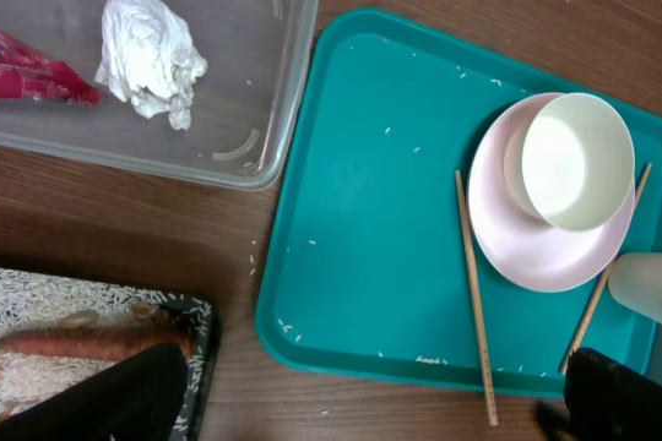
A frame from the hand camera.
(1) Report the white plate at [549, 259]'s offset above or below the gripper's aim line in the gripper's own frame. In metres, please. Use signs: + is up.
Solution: -0.134
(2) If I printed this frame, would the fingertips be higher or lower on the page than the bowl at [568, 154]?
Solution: lower
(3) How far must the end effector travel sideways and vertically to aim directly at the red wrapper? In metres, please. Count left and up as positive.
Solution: [0.221, 0.046]
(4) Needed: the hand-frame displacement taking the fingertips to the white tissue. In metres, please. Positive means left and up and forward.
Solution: [0.146, 0.049, 0.203]
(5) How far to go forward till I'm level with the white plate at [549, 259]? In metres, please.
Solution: 0.266
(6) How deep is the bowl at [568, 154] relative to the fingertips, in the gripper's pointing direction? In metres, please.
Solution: 0.307
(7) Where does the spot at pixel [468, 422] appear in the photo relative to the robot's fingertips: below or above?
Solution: below
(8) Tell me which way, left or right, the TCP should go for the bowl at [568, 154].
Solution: right
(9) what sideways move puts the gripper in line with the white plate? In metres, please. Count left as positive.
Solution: -0.170
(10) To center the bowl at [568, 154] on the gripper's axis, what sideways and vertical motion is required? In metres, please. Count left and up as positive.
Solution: [-0.186, -0.040]
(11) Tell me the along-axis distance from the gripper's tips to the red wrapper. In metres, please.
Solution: 0.191
